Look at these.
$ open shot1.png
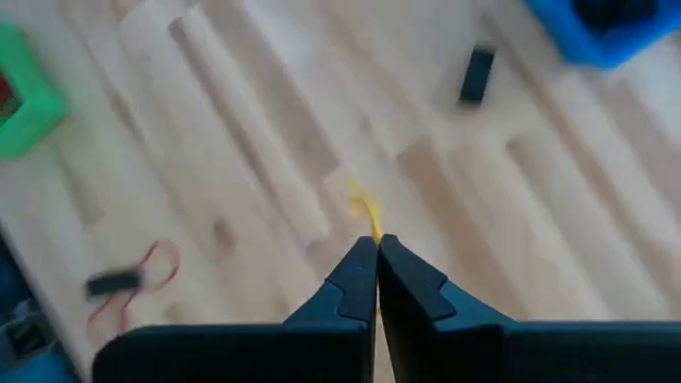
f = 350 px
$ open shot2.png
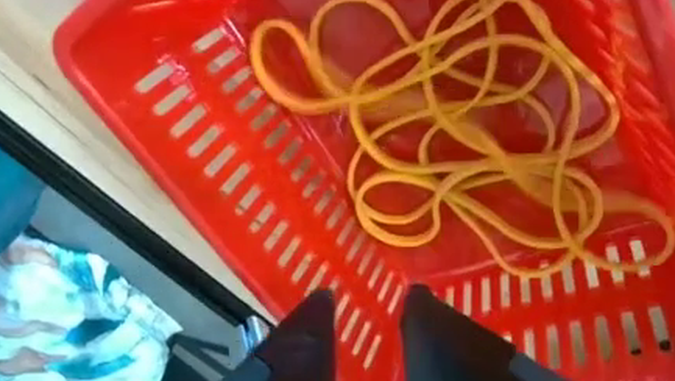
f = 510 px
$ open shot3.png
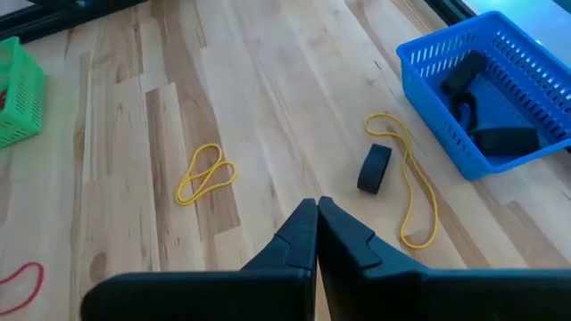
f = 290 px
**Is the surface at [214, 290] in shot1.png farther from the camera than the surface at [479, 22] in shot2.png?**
yes

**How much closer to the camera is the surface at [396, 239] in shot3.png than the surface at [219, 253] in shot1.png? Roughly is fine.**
11 centimetres

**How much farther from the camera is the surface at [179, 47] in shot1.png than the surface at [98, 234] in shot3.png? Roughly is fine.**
6 centimetres

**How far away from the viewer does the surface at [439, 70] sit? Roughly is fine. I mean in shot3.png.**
32 centimetres

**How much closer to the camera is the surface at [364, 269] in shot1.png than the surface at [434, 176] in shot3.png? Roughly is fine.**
20 centimetres

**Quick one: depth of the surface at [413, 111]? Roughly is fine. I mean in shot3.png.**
32 centimetres

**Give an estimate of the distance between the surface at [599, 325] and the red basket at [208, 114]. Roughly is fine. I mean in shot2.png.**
13 centimetres

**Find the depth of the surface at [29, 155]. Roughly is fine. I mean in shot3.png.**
38 centimetres

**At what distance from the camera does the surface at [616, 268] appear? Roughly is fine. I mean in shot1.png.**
31 centimetres

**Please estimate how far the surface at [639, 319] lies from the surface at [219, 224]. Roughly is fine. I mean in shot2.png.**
12 centimetres

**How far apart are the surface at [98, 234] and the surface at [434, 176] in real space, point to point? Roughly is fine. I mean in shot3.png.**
35 centimetres

